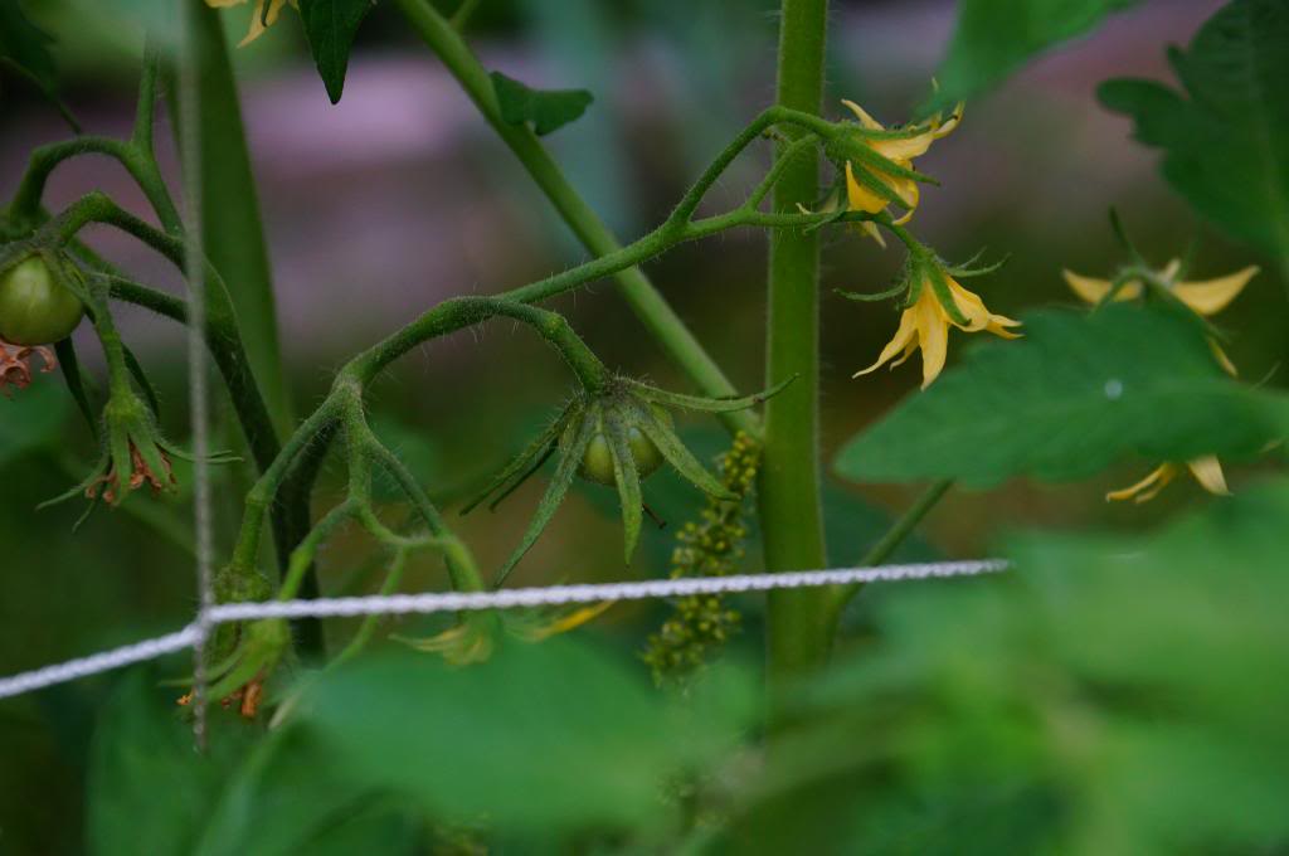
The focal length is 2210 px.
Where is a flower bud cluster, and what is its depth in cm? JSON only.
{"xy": [706, 559], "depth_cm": 22.7}
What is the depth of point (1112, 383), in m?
0.173
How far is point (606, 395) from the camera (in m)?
0.205
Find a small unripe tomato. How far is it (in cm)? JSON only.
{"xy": [604, 457], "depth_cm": 20.3}
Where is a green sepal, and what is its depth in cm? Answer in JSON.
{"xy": [554, 489], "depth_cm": 19.8}
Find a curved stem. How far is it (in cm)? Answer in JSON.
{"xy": [481, 314], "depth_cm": 20.1}
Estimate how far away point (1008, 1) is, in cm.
16.2
